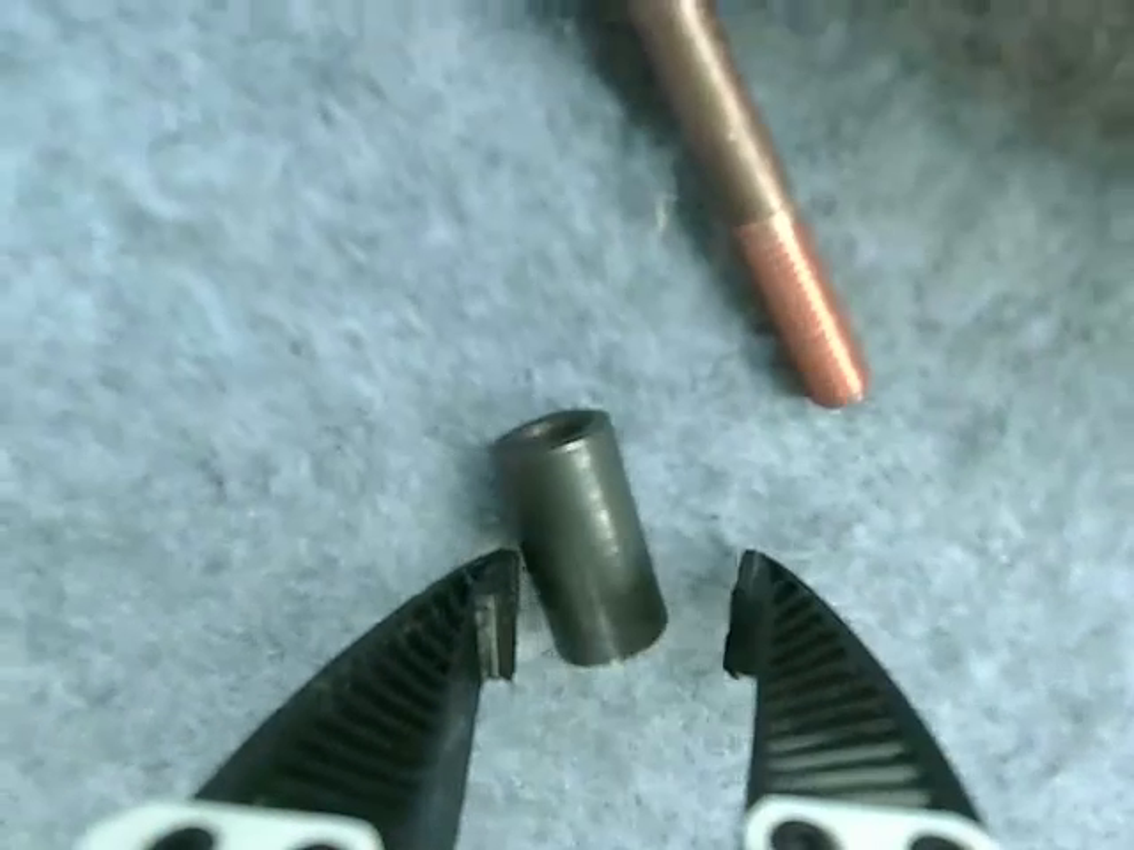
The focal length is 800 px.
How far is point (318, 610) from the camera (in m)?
0.13
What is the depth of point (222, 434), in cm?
12.1
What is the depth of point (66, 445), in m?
0.12
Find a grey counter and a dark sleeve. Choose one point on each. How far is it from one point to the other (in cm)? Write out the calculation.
Grey counter: at (213, 268), depth ≈ 11.4 cm
Dark sleeve: at (582, 537), depth ≈ 10.8 cm
Gap across the image ≈ 6.4 cm
Depth gap = 11.4 − 10.8 = 0.6 cm
Distance = √(gap across the image² + depth gap²) = √(6.4² + 0.6²) = 6.4 cm
